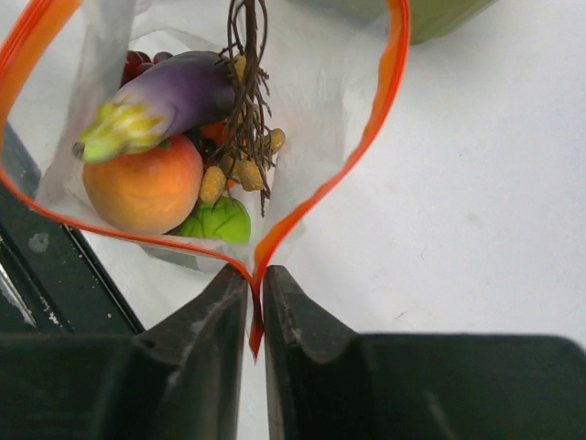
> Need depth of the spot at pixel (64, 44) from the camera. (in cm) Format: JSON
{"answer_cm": 33.6}
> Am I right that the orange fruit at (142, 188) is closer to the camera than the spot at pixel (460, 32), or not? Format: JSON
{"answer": true}
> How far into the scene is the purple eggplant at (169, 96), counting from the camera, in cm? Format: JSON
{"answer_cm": 17.8}
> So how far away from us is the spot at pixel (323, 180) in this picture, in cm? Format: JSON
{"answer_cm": 40.1}
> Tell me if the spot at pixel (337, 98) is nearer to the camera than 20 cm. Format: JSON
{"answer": false}
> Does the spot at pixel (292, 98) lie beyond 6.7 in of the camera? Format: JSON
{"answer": true}
